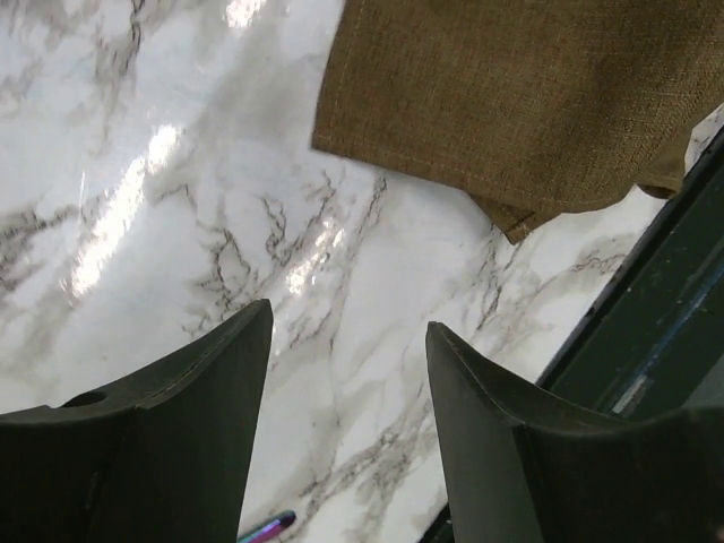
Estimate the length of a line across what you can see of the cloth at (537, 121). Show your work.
Actual size ≈ 16.5 cm
Endpoints: (316, 121), (699, 121)
Size in pixels = 699 − 316 = 383 px
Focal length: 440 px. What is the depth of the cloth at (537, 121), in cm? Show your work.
Distance = focal length × actual size ÷ size in pixels = 440 × 16.5 ÷ 383 = 19.0 cm
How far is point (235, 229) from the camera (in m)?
0.213
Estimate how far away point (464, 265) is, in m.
0.257
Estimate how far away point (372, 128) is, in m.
0.212
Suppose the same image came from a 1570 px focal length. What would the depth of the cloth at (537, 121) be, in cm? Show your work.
Distance = focal length × actual size ÷ size in pixels = 1570 × 16.5 ÷ 383 = 67.6 cm
